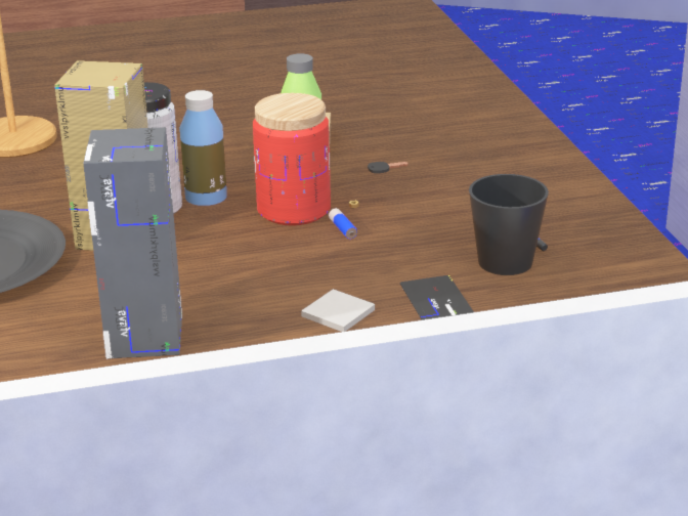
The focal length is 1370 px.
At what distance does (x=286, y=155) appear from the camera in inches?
58.28

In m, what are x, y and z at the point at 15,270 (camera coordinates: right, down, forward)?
(-0.343, 0.013, 1.439)

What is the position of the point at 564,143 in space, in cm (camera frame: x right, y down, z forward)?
(27.6, -14.3, 171.1)

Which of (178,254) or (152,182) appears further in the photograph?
(178,254)

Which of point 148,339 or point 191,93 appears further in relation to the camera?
point 191,93

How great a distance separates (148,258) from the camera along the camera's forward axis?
124.5cm

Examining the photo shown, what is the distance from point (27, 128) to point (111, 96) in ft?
1.28

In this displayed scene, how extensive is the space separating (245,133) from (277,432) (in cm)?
87.5

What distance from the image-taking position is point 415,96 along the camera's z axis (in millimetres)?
1856

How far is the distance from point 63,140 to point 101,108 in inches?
2.33

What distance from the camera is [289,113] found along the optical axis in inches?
58.19

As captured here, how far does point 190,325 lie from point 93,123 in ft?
0.78

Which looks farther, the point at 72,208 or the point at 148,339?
the point at 72,208

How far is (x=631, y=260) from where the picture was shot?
144.4 centimetres

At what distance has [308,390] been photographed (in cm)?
92.0

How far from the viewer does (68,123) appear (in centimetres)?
141.4

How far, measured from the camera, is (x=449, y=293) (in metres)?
1.39
